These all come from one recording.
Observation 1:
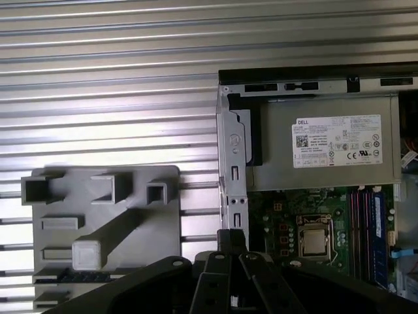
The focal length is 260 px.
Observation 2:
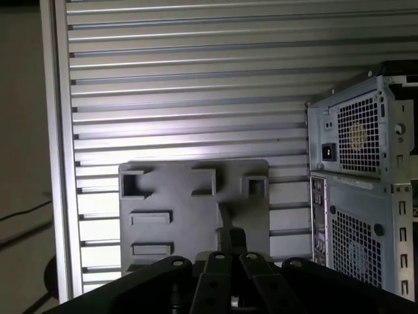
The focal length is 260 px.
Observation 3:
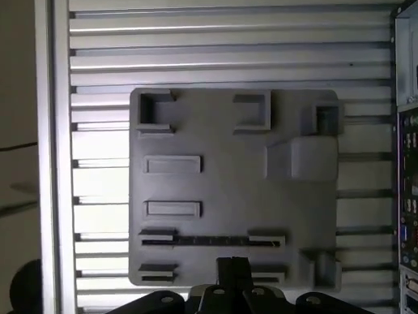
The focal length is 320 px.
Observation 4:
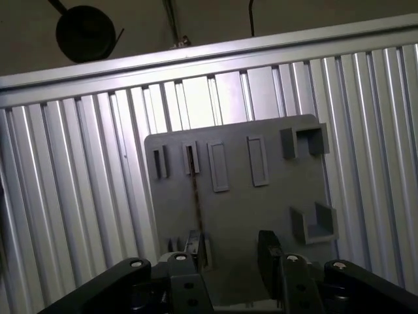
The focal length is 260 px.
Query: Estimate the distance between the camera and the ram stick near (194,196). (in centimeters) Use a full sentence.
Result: The camera is separated from the ram stick near (194,196) by 30.1 cm.
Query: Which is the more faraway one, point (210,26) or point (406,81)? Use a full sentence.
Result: Measured from the camera, the farther of point (210,26) and point (406,81) is point (210,26).
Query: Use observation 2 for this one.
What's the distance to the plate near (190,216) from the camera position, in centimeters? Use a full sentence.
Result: The camera sees the plate near (190,216) at a depth of 37.2 cm.
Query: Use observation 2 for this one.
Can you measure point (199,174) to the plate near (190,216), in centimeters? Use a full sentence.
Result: The 3D distance between point (199,174) and the plate near (190,216) comes to 6.3 cm.
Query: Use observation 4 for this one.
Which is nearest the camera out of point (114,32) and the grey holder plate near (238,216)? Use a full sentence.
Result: Between point (114,32) and the grey holder plate near (238,216), the lens is nearest to the grey holder plate near (238,216).
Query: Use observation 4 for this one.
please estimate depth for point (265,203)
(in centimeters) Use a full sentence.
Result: The z-distance from the camera to point (265,203) is 30.7 cm.
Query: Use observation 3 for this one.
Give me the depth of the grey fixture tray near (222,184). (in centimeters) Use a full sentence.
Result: From the lens, the grey fixture tray near (222,184) is about 33.1 cm away.
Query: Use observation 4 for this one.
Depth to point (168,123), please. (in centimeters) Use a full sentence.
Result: In camera coordinates, point (168,123) has a depth of 30.6 cm.
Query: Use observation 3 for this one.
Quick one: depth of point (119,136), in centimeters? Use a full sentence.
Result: Along the camera's viewing axis, point (119,136) is 34.1 cm out.
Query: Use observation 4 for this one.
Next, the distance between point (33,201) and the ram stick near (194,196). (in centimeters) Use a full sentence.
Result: Taking depth into account, point (33,201) and the ram stick near (194,196) are 19.0 cm apart.
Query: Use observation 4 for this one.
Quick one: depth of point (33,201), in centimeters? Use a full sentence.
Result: Point (33,201) lies at roughly 30.0 cm from the camera.
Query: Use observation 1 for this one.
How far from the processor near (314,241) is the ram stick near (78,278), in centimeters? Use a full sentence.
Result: The actual distance between the ram stick near (78,278) and the processor near (314,241) is close to 33.9 cm.
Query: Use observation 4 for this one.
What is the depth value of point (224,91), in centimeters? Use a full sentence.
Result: By my estimate, point (224,91) is 30.8 cm from the camera.
